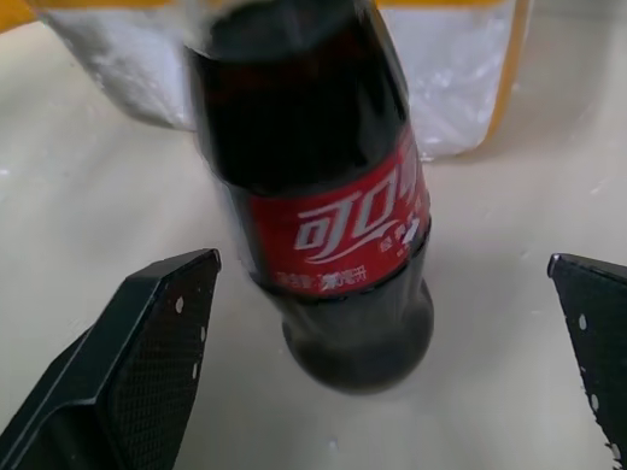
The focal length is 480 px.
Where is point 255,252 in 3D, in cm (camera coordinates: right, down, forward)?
(-1.5, 0.4, 11.9)

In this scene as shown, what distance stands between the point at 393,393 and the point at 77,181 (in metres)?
0.224

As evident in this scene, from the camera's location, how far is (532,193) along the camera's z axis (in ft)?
0.710

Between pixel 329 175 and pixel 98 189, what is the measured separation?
221 millimetres

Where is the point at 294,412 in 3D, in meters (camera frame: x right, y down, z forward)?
(-0.007, 0.065, 0.174)

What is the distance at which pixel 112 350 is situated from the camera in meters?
0.063

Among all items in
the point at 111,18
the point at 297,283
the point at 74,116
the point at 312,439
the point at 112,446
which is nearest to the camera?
the point at 112,446

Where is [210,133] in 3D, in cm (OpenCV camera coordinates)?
(-2.2, -2.2, 10.2)

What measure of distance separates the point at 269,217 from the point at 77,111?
0.290 meters

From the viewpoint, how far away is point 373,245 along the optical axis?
0.113m

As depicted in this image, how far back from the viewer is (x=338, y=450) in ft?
0.536

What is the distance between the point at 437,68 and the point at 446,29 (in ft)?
0.058

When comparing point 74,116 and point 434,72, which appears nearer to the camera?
point 434,72

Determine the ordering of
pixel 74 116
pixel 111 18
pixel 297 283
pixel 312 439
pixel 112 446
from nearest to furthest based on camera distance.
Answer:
pixel 112 446, pixel 297 283, pixel 312 439, pixel 111 18, pixel 74 116

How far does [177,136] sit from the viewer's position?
293mm

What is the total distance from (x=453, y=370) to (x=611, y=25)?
24.1 cm

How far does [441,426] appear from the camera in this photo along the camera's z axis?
162 mm

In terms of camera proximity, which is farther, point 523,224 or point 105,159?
point 105,159

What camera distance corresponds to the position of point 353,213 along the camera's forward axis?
0.104 meters

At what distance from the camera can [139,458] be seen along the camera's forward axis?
6.3 centimetres

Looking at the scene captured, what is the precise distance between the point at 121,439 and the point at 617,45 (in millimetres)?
319

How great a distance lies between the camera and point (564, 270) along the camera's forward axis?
9.7cm

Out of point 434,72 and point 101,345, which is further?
point 434,72
